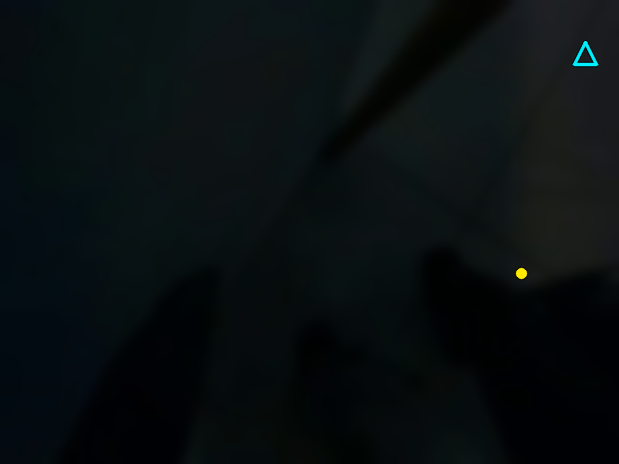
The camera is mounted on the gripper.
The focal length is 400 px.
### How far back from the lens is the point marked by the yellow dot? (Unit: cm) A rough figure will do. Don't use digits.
sixty-six centimetres

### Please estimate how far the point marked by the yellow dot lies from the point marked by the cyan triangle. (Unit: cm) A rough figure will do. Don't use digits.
forty centimetres

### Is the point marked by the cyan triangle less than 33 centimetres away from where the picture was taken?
no

